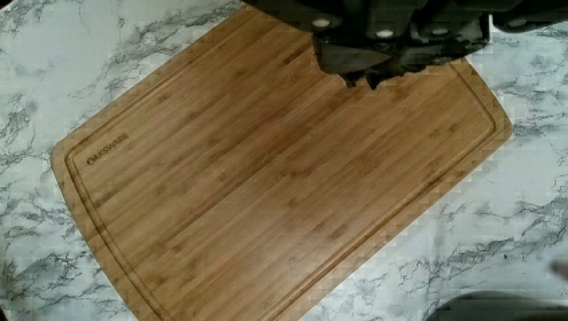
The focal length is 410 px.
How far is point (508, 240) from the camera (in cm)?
42.1
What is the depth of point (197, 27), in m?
0.479
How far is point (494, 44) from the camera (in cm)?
46.0
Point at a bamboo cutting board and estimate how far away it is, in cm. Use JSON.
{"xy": [268, 181], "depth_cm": 42.0}
